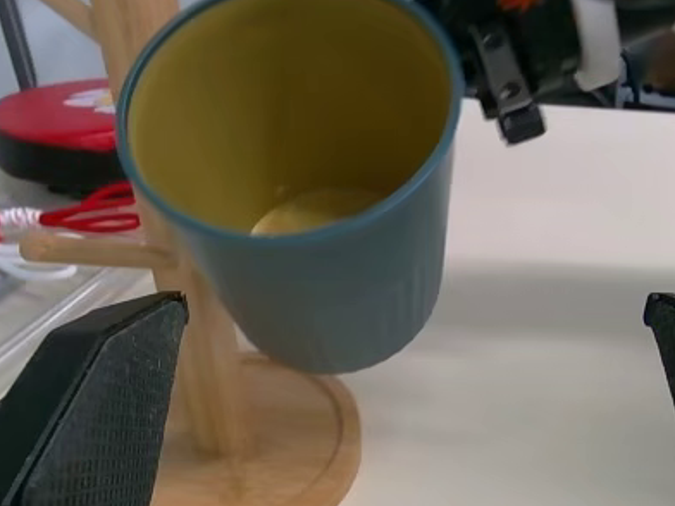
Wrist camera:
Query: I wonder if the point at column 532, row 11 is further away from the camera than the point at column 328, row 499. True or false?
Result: False
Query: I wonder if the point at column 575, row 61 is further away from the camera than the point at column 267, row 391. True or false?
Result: False
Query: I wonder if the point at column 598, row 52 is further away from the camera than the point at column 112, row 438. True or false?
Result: True
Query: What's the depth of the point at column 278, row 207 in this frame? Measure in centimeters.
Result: 24.7 centimeters
